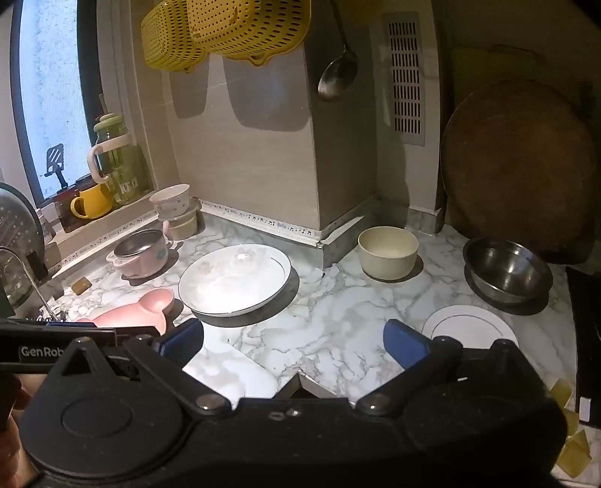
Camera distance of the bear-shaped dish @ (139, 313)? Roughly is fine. About 43 cm.
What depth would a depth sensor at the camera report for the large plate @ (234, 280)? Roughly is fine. About 51 cm.
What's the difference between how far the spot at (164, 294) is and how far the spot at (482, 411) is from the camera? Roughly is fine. About 42 cm.
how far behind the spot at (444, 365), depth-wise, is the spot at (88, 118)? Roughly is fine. About 48 cm.
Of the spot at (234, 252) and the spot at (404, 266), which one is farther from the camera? The spot at (234, 252).
